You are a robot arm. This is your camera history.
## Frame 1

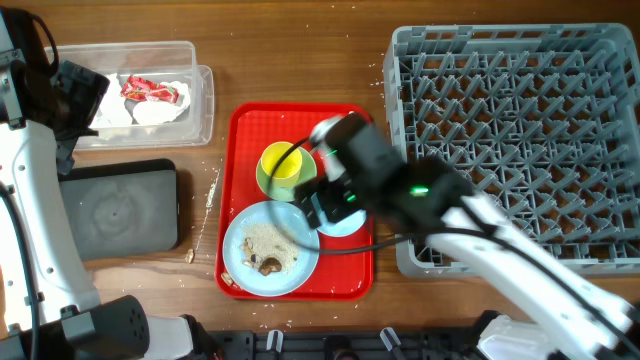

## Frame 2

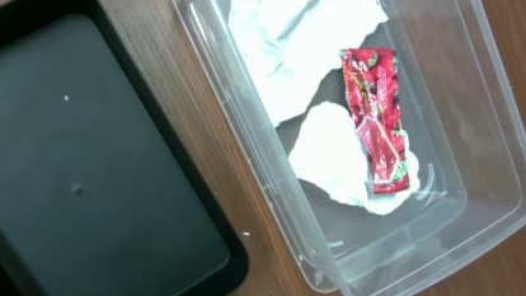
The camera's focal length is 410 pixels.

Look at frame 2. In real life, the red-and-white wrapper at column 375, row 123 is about 5.4 inches long.
